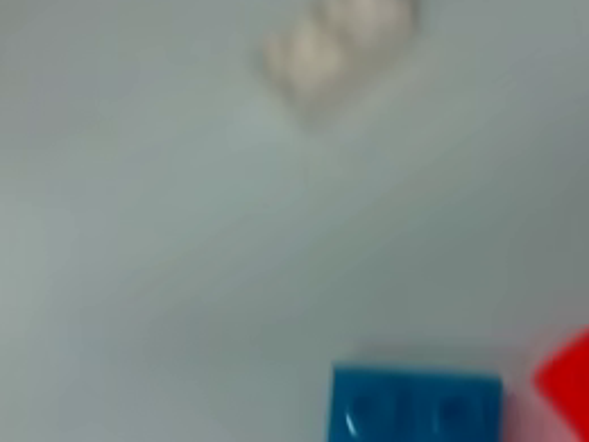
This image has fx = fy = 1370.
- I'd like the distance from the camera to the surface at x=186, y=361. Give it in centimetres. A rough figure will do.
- 26 centimetres from the camera.
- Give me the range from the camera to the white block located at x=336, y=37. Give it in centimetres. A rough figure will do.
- Looks like 28 centimetres.
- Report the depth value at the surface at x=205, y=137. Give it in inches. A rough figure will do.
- Close to 11 inches.
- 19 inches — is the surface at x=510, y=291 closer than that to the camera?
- yes
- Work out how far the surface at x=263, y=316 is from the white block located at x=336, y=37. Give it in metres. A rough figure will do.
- Approximately 0.06 metres.
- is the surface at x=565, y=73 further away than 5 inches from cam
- yes
